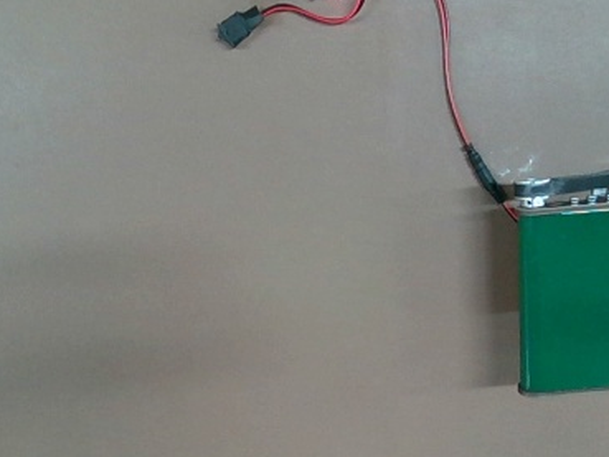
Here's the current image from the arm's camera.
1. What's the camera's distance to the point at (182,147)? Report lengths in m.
0.558 m from the camera.
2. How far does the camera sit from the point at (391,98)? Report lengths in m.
Maybe 0.552 m.
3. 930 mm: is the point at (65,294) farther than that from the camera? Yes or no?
No.
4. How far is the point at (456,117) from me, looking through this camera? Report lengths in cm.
The point at (456,117) sits about 55.4 cm away.
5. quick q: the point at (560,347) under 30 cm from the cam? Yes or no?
No.
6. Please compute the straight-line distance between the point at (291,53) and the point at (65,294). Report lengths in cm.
About 29.3 cm, straight-line.
